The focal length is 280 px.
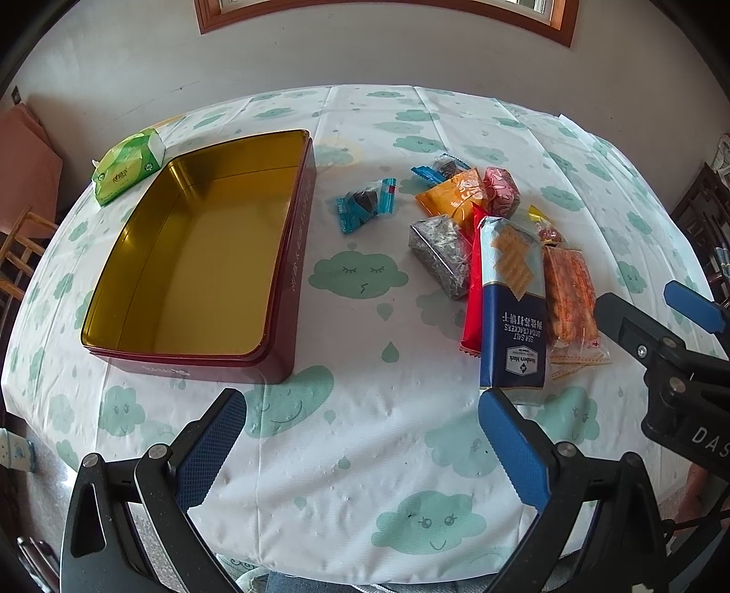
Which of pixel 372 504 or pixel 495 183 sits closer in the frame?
pixel 372 504

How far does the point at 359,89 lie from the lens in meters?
0.426

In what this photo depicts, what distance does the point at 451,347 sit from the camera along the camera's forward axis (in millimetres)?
185

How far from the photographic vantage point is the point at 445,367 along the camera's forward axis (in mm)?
178

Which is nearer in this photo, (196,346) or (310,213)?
(196,346)

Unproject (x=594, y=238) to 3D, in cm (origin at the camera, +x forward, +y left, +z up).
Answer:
(23.8, -27.0, 8.3)

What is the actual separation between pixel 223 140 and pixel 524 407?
19.55 inches

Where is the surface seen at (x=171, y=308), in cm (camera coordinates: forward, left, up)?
(20.2, 16.5, 0.2)

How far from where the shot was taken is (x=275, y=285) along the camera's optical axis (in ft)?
0.487

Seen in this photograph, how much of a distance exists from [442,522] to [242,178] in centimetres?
37.2

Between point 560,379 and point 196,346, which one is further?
point 196,346

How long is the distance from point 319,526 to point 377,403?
0.089 m

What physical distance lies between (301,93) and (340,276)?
46.6cm

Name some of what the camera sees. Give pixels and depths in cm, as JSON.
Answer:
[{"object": "bare tin", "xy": [201, 269], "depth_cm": 22.0}, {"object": "bench", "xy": [347, 456], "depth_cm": 15.3}]

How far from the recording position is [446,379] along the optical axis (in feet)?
0.573

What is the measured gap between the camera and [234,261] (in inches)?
8.79

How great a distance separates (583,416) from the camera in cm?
15.4

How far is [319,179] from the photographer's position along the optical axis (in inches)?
10.75
